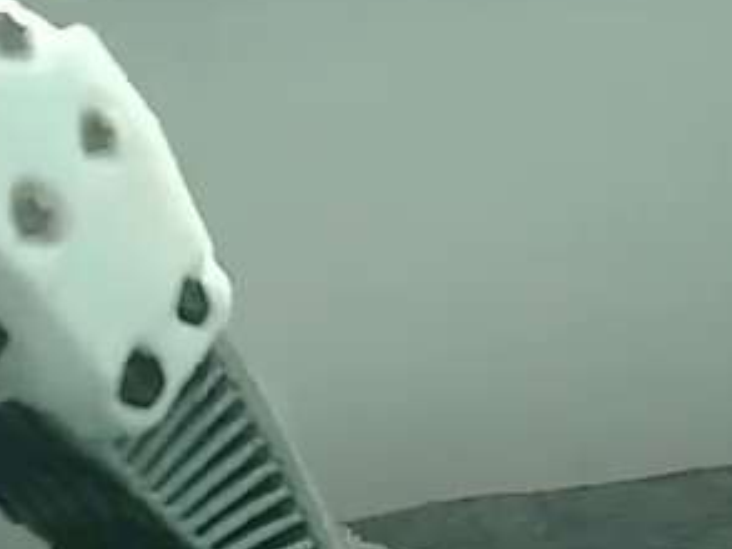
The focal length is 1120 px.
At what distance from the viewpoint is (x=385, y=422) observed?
462 millimetres

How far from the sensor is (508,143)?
417 millimetres

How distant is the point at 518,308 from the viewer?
0.440 metres

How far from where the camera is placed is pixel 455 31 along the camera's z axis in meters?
0.402

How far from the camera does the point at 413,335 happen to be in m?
0.450

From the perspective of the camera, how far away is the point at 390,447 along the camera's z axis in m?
0.465

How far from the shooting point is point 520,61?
0.404m

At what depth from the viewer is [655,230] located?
1.382 ft

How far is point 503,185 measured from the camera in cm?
42.4
